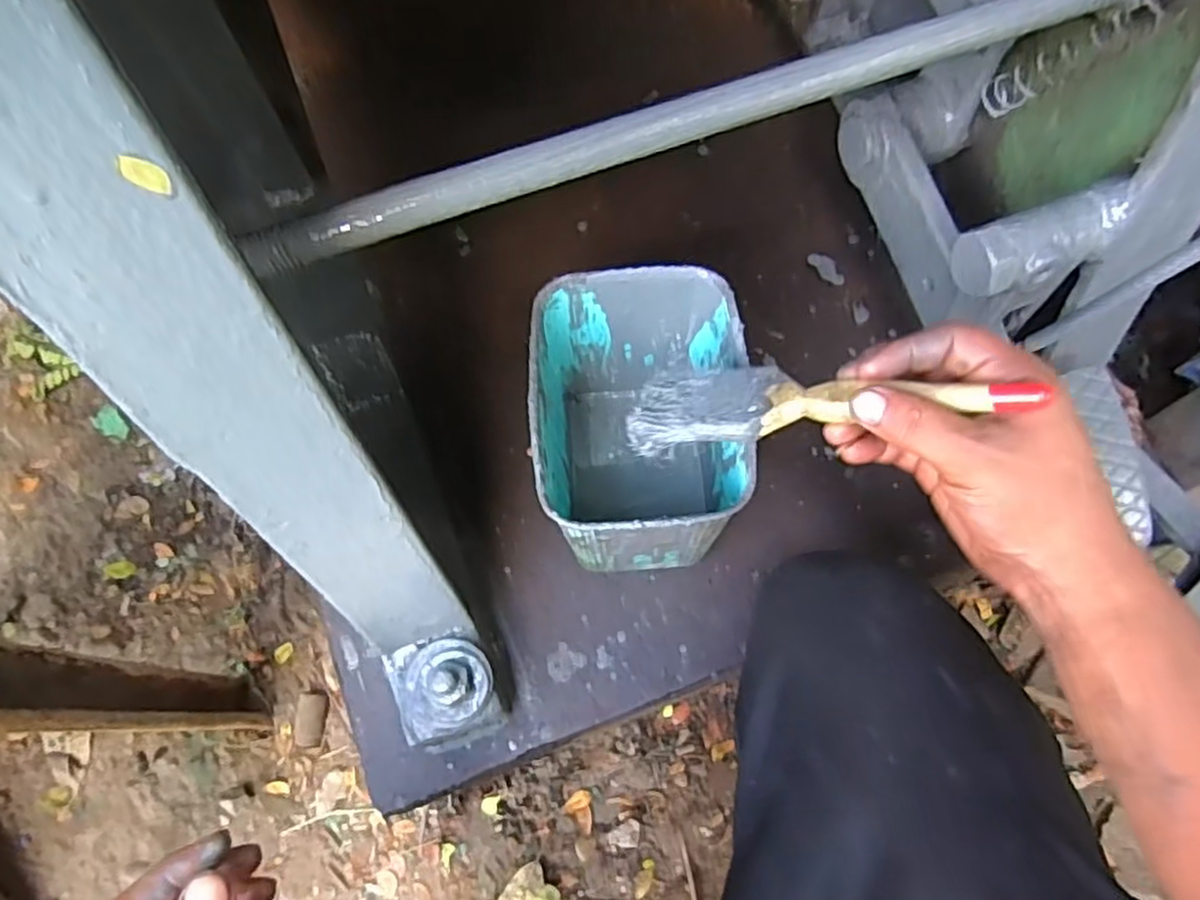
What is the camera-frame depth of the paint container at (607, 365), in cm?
47.5
